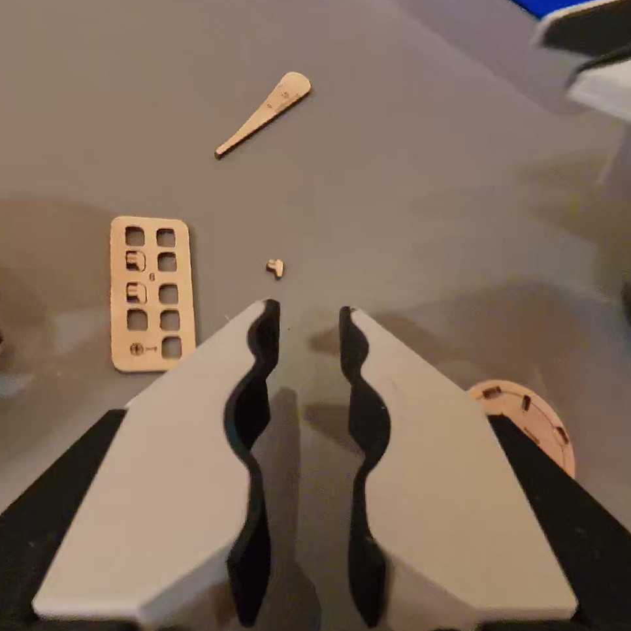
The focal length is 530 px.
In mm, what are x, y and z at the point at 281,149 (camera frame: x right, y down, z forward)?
(-13, -64, 215)

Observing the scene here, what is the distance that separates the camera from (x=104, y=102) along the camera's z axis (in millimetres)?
199

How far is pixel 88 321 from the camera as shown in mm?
162

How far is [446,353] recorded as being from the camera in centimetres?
19.7

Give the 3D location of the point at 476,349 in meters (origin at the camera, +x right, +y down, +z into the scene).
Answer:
(0.062, 0.014, 0.202)

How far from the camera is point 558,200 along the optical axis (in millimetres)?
253

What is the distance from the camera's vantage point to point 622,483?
19.5cm

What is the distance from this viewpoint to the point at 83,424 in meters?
0.149

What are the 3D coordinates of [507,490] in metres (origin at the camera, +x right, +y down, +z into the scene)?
(0.029, 0.027, 0.078)

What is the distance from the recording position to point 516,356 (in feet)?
0.678

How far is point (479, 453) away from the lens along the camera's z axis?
0.278 ft

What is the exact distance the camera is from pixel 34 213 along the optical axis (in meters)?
0.172

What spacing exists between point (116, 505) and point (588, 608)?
0.065 meters

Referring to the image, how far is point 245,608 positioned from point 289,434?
9.7cm
